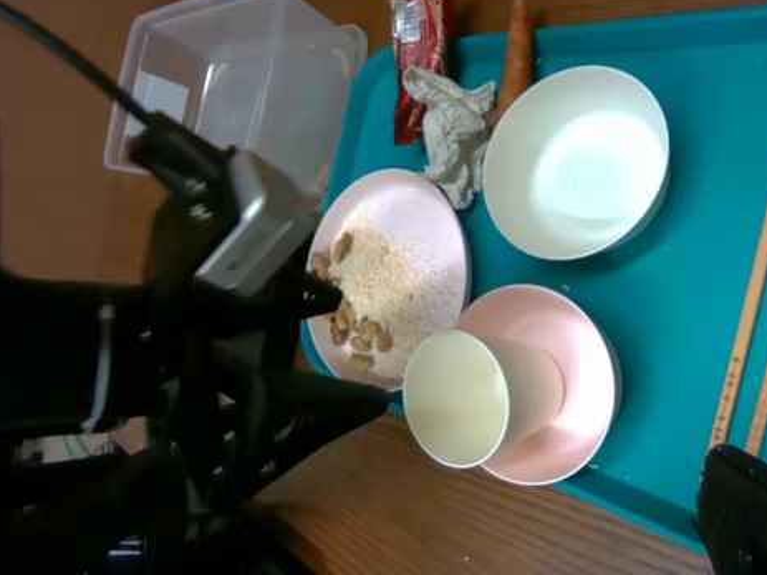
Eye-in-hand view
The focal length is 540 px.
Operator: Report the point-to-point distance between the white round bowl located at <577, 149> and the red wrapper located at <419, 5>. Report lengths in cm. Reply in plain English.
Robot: Straight-line distance, the white round bowl located at <577, 149> to the red wrapper located at <419, 5>: 18.8cm.
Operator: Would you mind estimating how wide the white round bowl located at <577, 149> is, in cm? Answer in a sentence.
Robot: The real-world width of the white round bowl located at <577, 149> is close to 11.2cm.
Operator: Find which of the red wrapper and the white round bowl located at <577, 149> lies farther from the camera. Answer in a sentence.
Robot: Of the red wrapper and the white round bowl located at <577, 149>, the one farther from the camera is the red wrapper.
